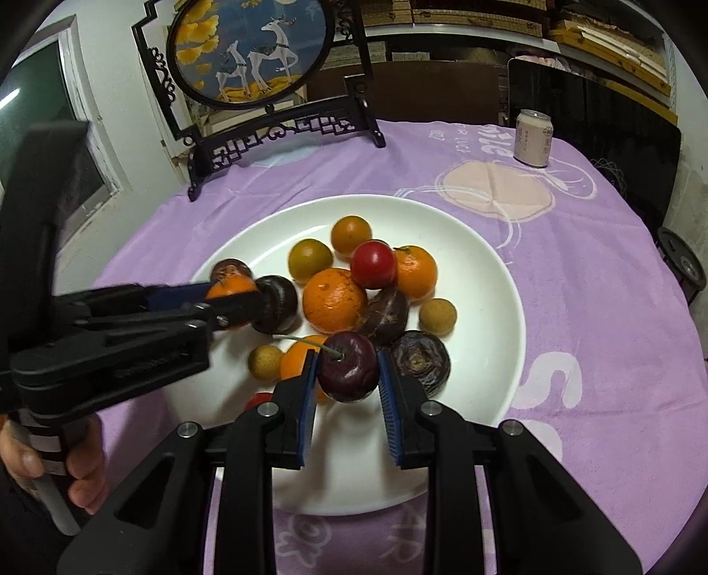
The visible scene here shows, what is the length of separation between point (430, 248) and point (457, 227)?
3.0cm

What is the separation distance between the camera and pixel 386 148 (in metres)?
0.434

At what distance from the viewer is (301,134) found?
478 mm

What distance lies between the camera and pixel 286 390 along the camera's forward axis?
93mm

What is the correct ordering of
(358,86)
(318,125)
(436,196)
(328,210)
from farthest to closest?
1. (318,125)
2. (358,86)
3. (436,196)
4. (328,210)

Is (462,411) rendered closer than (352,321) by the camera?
Yes

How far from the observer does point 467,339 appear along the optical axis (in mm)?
166

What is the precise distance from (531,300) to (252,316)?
0.206m

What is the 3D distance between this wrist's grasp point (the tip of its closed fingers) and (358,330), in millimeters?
33

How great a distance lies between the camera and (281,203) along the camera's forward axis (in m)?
0.331

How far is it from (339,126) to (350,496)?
567mm

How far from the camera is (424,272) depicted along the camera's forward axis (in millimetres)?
177

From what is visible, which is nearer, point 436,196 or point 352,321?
point 352,321

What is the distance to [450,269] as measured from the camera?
0.669ft

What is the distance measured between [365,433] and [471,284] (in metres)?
0.126

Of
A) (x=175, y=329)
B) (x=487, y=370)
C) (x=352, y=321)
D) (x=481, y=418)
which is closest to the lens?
(x=175, y=329)

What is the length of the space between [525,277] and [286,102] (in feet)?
4.054

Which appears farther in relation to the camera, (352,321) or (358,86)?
(358,86)

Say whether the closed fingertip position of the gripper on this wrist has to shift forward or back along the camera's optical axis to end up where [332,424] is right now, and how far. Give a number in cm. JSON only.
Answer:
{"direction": "forward", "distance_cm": 2.0}

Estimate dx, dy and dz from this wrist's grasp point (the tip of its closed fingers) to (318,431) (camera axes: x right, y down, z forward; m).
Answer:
(-0.021, 0.049, 0.018)

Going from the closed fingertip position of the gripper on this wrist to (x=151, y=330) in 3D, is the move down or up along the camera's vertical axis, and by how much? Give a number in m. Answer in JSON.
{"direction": "up", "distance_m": 0.023}

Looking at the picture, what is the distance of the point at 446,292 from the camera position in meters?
0.196

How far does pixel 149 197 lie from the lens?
1.054 metres

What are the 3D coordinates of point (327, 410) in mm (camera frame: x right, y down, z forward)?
(-14, 75, 156)

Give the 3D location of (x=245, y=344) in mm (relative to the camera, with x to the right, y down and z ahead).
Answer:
(-81, 43, 196)

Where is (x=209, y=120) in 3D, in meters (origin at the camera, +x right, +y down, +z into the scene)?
(-0.776, -0.927, 1.131)

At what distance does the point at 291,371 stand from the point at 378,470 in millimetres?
74
